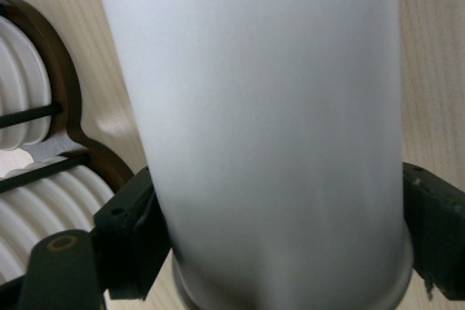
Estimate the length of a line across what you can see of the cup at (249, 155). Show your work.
Actual span ≈ 5.3 cm
Edge pixels: (146, 155), (401, 155)
Apparent span = 401 - 146 = 255 px
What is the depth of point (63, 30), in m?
0.17
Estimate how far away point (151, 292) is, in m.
0.24
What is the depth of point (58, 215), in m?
0.15
